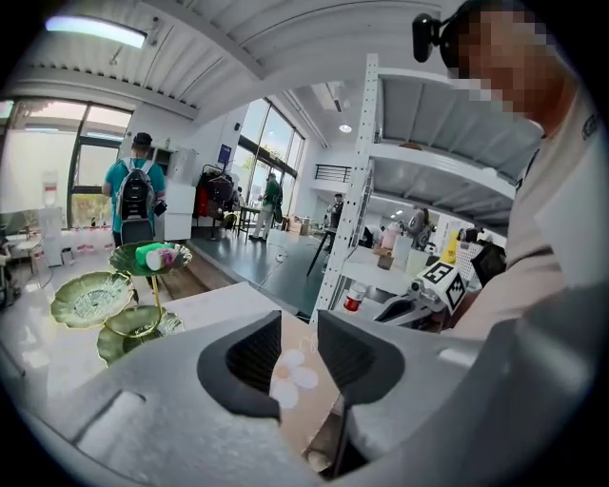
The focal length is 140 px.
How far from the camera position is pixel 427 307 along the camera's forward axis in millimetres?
199

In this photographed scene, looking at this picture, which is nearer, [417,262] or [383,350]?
[383,350]

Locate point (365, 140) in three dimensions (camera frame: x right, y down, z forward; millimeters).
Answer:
(223, -350, 411)

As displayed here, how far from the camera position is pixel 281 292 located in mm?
1534

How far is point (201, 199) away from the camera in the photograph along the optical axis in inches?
98.09

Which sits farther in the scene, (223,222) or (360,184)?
(223,222)

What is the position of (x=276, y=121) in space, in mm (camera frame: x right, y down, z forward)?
(-891, -4341, 4252)

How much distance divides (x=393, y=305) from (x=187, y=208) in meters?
3.089

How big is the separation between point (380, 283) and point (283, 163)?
230.77 inches

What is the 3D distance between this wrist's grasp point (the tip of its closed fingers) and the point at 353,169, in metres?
0.480

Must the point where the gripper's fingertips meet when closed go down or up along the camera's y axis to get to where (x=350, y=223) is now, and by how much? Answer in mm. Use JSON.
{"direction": "up", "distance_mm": 115}

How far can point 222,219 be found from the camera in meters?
2.809

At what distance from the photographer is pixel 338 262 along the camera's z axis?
0.491 meters

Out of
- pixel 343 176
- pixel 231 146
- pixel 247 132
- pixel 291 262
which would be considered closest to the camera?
pixel 291 262

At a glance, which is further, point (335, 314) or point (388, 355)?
point (335, 314)

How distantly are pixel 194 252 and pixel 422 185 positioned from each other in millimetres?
2877

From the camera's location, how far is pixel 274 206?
3392mm

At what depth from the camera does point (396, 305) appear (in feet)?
0.829

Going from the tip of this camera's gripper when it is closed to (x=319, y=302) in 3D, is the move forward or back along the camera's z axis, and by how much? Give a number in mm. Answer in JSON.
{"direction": "forward", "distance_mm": 426}

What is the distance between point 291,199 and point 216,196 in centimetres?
392.7

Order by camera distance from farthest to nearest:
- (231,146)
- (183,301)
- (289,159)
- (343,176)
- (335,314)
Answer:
(343,176) → (289,159) → (231,146) → (183,301) → (335,314)

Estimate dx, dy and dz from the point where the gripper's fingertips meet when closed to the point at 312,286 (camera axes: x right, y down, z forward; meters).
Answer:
(0.141, 0.543, 1.719)

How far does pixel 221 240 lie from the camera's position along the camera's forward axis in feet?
9.358

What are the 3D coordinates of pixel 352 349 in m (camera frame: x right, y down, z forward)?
(0.031, 0.065, 0.071)

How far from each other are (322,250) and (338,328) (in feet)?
12.441

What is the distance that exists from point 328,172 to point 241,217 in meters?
5.074

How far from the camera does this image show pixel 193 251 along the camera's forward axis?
6.982ft
